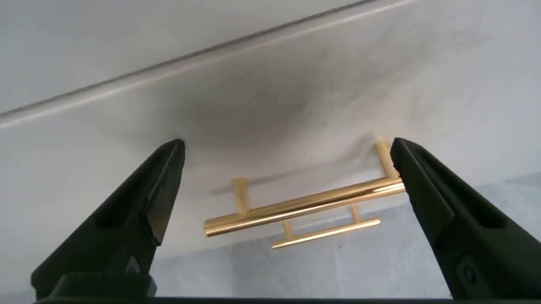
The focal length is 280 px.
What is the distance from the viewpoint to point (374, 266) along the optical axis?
1.761 ft

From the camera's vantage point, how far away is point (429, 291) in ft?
1.677

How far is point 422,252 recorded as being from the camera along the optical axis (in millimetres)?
527

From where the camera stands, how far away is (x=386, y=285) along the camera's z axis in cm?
52.7

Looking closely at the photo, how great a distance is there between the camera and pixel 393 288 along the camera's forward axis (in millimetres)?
524

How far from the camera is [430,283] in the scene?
514mm
